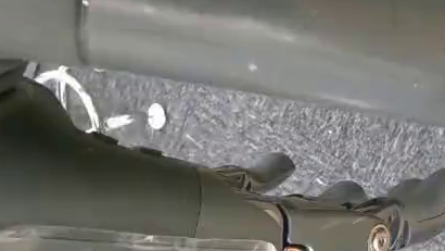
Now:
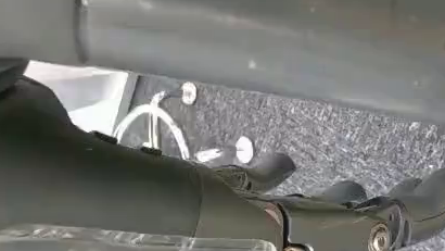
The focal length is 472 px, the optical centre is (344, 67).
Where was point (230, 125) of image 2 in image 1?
[142, 92]
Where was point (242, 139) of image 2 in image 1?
[154, 106]
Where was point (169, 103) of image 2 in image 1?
[79, 70]
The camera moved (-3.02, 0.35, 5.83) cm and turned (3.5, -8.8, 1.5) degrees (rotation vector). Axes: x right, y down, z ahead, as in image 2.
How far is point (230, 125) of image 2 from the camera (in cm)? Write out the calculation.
In image 1: (142, 92)
Lens distortion: small
Without the rotation = (142, 92) rotated by (-3.5, 8.8, -1.5) degrees = (223, 123)
Disparity in x = 223 - 230 = -7 px, too small to triangulate
Depth by eye ≈ 93.5 cm
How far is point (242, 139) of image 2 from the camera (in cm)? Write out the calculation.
In image 1: (154, 106)
Lens distortion: small
Without the rotation = (154, 106) rotated by (-3.5, 8.8, -1.5) degrees = (234, 137)
Disparity in x = 234 - 242 = -8 px, too small to triangulate
Depth by eye ≈ 91.0 cm
